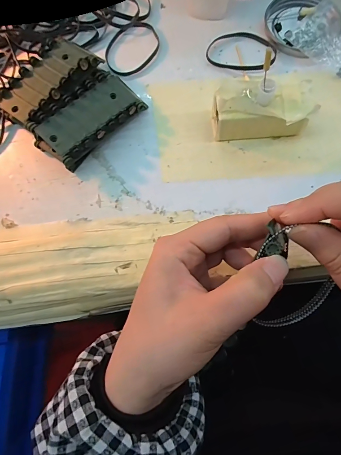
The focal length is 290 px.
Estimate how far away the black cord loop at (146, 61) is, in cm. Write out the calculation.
Edge pixels: (105, 49), (159, 49)
Actual size ~ 5.5 cm
Size in the image = 159 - 105 = 54 px
Depth = focal length * actual size / size in the image = 290 * 5.5 / 54 = 29.5 cm
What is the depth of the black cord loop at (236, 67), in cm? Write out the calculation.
Edge pixels: (207, 47), (276, 54)
Actual size ~ 7.2 cm
Size in the image = sqrt((276 - 207)**2 + (54 - 47)**2) = 69 px
Depth = focal length * actual size / size in the image = 290 * 7.2 / 69 = 30.3 cm
